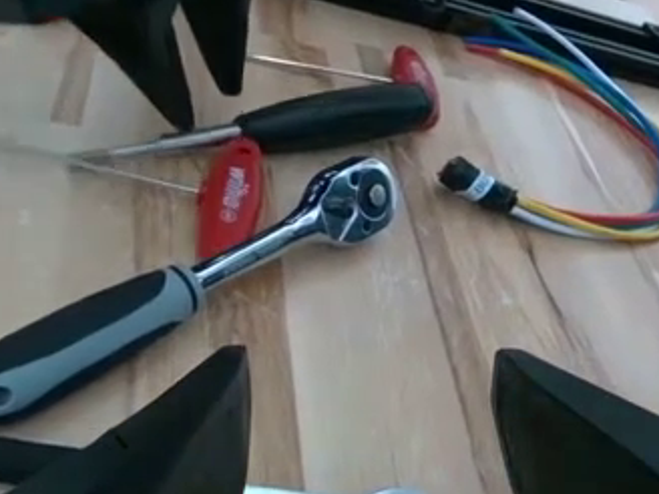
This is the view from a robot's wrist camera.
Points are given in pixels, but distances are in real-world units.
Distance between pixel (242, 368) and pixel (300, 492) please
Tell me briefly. About 12.4 centimeters.
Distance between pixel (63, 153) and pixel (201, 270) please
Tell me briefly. About 9.4 centimeters.
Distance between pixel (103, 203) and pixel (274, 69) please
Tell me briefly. About 15.5 centimeters.
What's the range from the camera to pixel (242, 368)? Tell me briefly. 9.6 centimeters or so.
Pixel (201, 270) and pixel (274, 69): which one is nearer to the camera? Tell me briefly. Pixel (201, 270) sits closer.
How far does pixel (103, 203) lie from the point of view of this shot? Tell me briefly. I'd estimate 26.7 centimeters.
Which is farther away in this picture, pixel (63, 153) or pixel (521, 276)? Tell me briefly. Pixel (521, 276) is further away.
